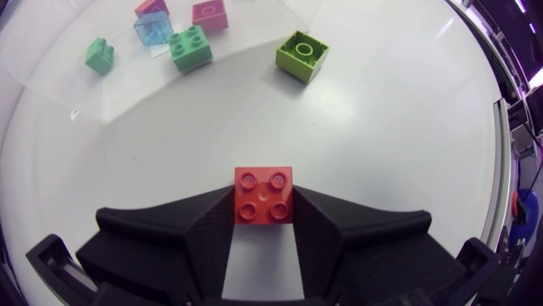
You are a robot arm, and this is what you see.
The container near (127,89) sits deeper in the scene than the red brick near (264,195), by 4.9cm.
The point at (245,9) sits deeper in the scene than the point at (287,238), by 6.8cm.
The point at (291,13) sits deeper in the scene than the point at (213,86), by 3.3cm.
